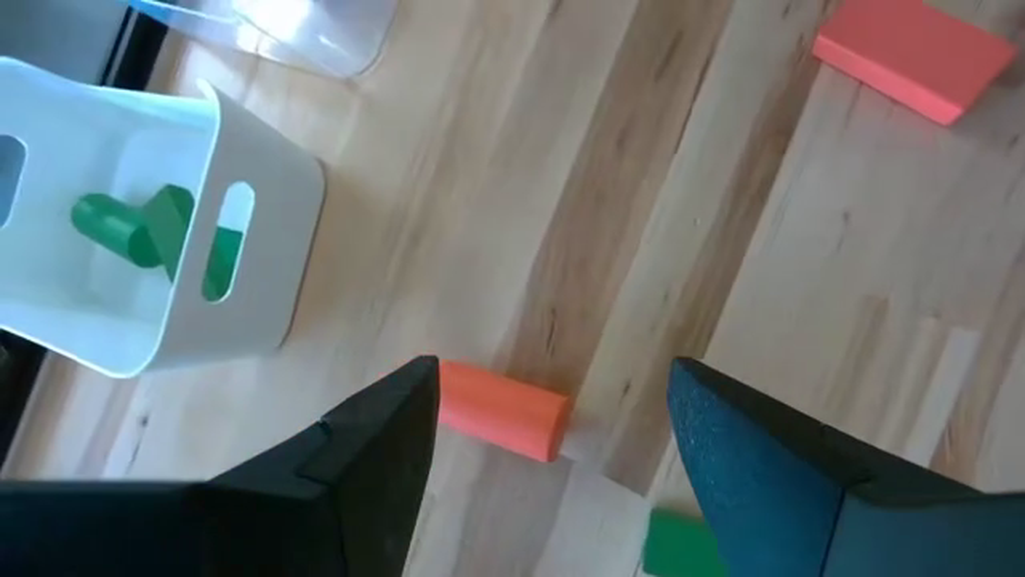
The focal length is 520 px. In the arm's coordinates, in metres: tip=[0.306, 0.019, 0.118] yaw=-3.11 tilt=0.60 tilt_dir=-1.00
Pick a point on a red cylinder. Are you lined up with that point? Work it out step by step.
Red cylinder: at (503, 411)
Going straight down, the gripper lands at: (639, 377)
Gap right in the picture ≈ -0.055 m
Gap up in the picture ≈ -0.014 m
Picture right, in the arm's axes = (cos(yaw), sin(yaw)) = (cos(-3.11), sin(-3.11)) = (-1.000, -0.032)
Picture up, in the arm's axes = (-sin(yaw), cos(yaw)) = (0.032, -1.000)
Move = gap right × picture right + gap up × picture up = -0.055 × (-1.000, -0.032) + (-0.014) × (0.032, -1.000) = (0.055, 0.016) m
Goal = tip + move = (0.306, 0.019) + (0.055, 0.016) = (0.361, 0.035) m
Distance to move = √(0.055² + 0.016²) = 0.057 m
Lined up (within 0.02 m)? 0.057 ≥ 0.02, so no
